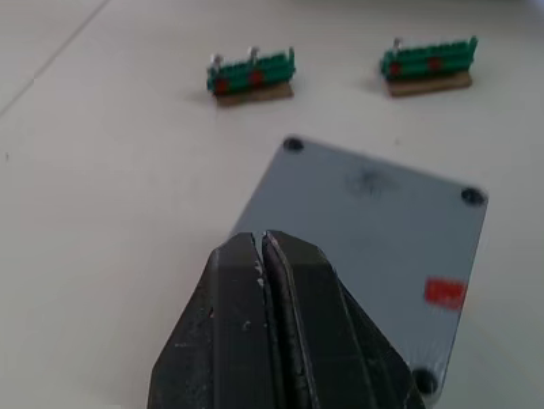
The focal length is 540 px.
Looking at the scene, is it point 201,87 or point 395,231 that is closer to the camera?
point 395,231

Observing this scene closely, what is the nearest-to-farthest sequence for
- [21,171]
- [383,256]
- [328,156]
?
[383,256] → [328,156] → [21,171]

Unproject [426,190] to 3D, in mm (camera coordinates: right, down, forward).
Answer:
(50, -4, 182)

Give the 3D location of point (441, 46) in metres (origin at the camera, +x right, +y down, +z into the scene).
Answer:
(0.087, -0.082, 0.289)

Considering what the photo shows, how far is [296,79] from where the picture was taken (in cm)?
30.1

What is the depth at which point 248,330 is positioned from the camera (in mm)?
66

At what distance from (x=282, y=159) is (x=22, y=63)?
218 mm

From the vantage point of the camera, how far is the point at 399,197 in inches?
7.08

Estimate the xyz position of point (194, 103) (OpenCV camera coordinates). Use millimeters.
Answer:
(-43, -55, 292)

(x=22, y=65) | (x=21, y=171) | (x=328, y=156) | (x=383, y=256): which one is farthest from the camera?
(x=22, y=65)

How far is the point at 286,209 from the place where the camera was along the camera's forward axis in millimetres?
177

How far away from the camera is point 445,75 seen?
295 millimetres

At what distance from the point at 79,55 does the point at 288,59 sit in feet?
0.438

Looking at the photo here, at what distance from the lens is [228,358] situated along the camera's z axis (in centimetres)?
6.2

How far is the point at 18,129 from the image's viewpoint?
11.18 inches

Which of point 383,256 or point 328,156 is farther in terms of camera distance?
point 328,156

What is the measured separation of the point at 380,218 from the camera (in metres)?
0.175

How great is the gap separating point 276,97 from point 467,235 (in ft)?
0.483

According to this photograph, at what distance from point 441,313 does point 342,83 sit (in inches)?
6.83

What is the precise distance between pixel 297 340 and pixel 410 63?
249 mm

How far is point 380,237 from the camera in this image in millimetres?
170

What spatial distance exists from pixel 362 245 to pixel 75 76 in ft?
0.725
